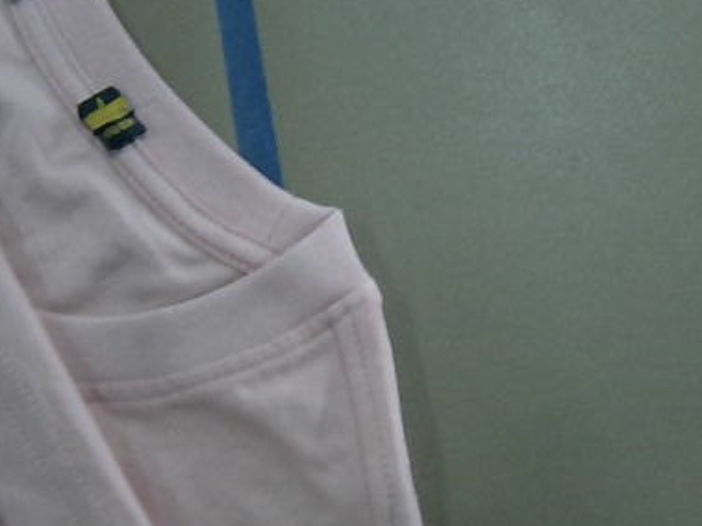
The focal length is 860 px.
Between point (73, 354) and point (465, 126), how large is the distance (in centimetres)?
11.2

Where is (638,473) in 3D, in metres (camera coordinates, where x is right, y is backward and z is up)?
(0.064, -0.191, -0.047)

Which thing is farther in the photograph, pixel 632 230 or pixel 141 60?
pixel 141 60

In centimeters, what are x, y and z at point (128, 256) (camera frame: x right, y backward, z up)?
(-5.5, -21.3, 0.2)

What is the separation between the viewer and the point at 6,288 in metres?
0.212

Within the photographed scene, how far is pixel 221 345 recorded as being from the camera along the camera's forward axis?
0.668 ft

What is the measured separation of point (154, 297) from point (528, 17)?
122mm

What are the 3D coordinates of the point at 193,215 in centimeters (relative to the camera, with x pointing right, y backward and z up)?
(-3.9, -21.5, 1.2)

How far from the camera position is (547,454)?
0.193 meters

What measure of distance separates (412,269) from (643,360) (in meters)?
0.058

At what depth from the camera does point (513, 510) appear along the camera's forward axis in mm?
190

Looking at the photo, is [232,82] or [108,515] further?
[232,82]

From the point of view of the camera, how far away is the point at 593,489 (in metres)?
0.190

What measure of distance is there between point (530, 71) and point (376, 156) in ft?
0.152

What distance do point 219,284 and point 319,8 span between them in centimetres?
8.1

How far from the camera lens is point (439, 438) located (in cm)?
19.5

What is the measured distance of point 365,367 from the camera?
20.1 centimetres

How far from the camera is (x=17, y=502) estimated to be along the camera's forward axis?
0.640ft

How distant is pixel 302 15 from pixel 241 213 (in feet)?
0.192

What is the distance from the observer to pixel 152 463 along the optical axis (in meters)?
0.197

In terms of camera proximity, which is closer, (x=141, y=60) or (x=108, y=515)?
(x=108, y=515)
